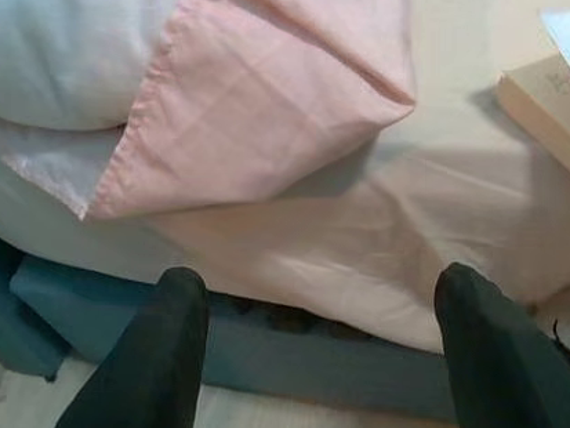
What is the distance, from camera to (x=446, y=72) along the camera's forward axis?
34.0 cm

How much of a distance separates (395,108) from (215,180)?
96 mm

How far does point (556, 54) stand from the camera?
0.33 m

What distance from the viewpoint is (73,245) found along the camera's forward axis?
458 millimetres

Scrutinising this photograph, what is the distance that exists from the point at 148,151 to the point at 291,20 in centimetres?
10.2

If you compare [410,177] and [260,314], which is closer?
[410,177]

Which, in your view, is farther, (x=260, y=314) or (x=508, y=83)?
(x=260, y=314)

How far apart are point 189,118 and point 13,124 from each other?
14.5 cm

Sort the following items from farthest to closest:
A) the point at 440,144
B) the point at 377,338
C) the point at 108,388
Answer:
the point at 377,338, the point at 440,144, the point at 108,388

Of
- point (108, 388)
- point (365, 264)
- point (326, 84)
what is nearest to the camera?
point (108, 388)

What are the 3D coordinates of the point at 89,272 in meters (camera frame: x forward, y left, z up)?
(0.528, 0.185, -0.056)

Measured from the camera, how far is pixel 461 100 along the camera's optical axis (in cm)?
32.4

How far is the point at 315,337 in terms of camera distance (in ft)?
1.54

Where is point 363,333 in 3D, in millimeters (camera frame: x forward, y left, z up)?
(458, -64, -97)

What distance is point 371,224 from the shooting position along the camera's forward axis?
0.35 metres

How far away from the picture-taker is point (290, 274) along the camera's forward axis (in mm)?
396

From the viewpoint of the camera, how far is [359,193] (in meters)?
0.33

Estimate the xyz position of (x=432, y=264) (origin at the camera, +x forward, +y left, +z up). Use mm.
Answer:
(359, -94, -32)

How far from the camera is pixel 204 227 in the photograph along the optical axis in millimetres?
373

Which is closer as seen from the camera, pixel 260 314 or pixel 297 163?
pixel 297 163

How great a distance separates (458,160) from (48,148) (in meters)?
0.25

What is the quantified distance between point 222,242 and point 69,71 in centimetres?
14.7

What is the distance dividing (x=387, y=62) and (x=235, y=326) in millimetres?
300
